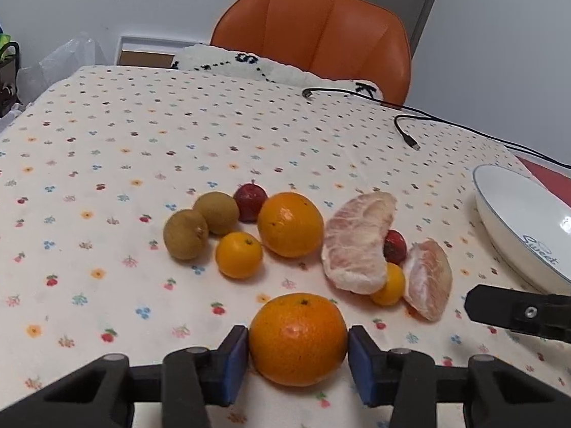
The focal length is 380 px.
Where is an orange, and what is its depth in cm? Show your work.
Position in the image: (297, 337)
Edges: (297, 293), (297, 386)
Apparent span = 386 - 293 = 93 px
True span ~ 3.7 cm
Distance = focal length * true span / apparent span = 380 * 3.7 / 93 = 15.1 cm
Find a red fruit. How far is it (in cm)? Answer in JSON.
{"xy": [248, 197], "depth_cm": 23.5}
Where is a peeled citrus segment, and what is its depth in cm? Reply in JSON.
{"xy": [426, 268], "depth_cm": 22.0}
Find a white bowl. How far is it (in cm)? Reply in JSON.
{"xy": [534, 229], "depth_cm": 36.2}
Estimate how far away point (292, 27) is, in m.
0.81
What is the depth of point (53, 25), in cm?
117.8
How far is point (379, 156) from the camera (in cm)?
39.0
